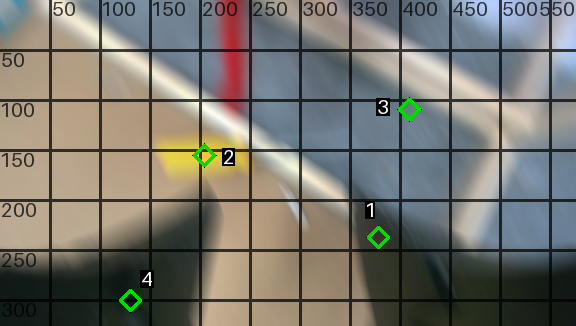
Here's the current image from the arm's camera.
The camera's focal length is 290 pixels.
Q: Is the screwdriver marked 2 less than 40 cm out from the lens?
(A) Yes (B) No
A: A
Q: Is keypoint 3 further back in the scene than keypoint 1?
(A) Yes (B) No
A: A
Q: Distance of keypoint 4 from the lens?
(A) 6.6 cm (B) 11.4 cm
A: A
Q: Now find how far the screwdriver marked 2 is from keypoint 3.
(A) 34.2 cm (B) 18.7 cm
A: B
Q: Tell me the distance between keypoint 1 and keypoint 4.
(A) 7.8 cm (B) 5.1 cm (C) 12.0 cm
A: A
